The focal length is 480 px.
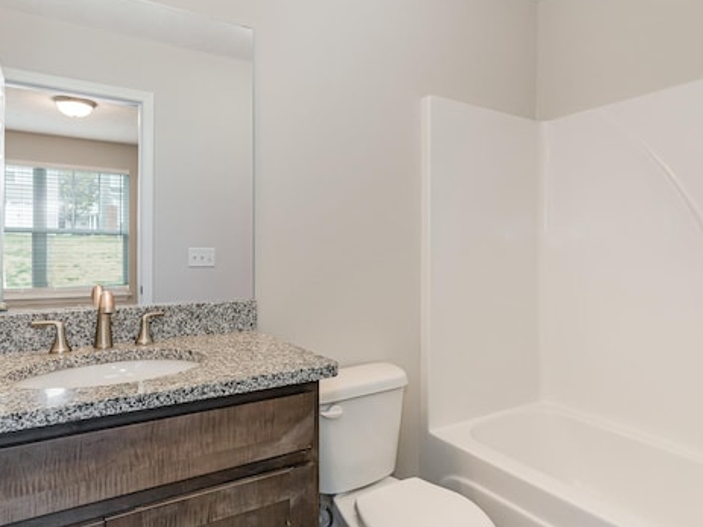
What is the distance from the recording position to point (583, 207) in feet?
7.19

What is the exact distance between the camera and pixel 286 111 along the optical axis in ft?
5.52

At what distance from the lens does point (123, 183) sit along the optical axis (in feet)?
4.97

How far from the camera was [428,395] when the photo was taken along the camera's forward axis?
2.00 meters

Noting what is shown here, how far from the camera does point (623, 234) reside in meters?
2.05

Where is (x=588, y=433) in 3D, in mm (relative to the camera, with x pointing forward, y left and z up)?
(2099, -1035, -743)

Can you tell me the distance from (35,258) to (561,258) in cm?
214

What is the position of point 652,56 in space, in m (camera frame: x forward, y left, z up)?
(2.01, -1.27, 0.88)

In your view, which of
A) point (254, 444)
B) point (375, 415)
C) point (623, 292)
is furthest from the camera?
point (623, 292)

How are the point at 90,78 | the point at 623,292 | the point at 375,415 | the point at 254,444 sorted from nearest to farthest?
the point at 254,444 < the point at 90,78 < the point at 375,415 < the point at 623,292

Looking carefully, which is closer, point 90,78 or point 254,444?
point 254,444

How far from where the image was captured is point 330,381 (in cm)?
162

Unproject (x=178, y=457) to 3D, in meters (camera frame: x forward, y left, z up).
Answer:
(0.97, 0.35, -0.40)

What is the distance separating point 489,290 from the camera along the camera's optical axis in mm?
2197

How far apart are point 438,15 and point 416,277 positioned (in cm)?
115

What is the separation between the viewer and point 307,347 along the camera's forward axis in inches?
69.2

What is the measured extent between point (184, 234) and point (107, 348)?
0.44 m

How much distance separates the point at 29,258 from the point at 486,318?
5.82 ft

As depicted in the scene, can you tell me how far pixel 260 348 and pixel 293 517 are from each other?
44 cm

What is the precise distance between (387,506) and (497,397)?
37.2 inches

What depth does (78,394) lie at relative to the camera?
0.91 metres

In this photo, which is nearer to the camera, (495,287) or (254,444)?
(254,444)
